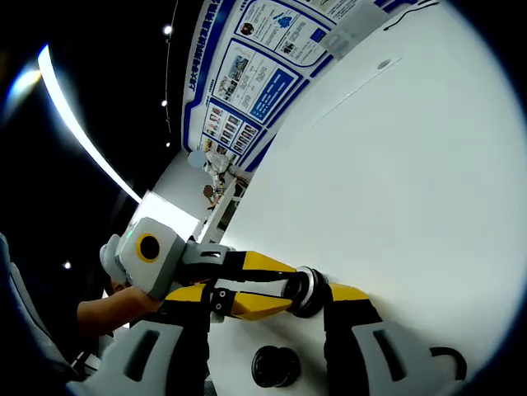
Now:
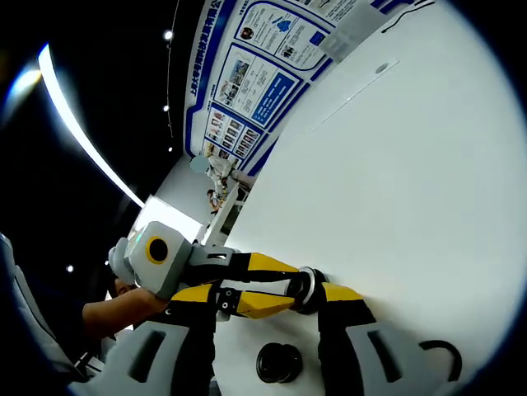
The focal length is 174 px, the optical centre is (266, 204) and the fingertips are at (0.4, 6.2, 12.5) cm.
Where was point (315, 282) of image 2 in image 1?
[314, 282]
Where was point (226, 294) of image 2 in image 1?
[220, 295]
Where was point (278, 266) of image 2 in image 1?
[275, 266]
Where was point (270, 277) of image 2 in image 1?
[266, 277]
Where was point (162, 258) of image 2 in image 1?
[154, 256]
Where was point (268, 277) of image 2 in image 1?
[264, 277]
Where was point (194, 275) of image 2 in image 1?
[187, 273]
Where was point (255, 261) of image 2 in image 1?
[251, 260]
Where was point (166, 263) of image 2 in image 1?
[158, 261]
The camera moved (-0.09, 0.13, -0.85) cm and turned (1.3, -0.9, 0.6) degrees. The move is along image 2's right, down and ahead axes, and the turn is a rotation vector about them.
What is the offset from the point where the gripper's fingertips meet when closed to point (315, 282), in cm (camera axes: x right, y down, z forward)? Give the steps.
Same point in image 1: (314, 282)
Lens distortion: small
Corrected for the turn = (314, 282) rotated by (-1.3, 0.9, -0.6) degrees = (318, 287)
Shift in y = 287 - 282 = 5 px, too small to triangulate
Depth by eye ≈ 12.5 cm
Right of the camera ≈ 3.9 cm
Down from the camera ≈ 6.2 cm
Offset = (right, down, depth) - fingertips = (3.9, 6.2, 12.5) - (0.4, 6.2, 12.5) = (3.5, 0.0, 0.0) cm
Between the fingers? maybe
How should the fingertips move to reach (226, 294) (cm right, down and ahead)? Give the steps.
Same point in image 1: (220, 295)
Lens distortion: too large to triangulate
Depth by eye ≈ 13.8 cm
Right of the camera ≈ -3.6 cm
Down from the camera ≈ 8.1 cm
Offset = (right, down, depth) - fingertips = (-3.6, 8.1, 13.8) - (0.4, 6.2, 12.5) = (-4.0, 1.9, 1.3) cm
Between the fingers? no
